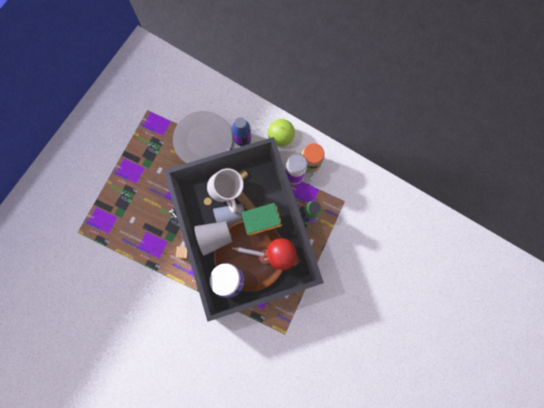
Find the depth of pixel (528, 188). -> Roughly 196 centimeters
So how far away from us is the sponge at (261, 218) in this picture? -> Roughly 107 centimeters
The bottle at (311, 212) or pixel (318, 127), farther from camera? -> Pixel (318, 127)
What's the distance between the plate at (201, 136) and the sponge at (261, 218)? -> Roughly 34 centimeters
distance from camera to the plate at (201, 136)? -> Roughly 123 centimeters
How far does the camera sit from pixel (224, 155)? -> Roughly 110 centimeters
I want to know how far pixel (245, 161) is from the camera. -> Roughly 121 centimeters
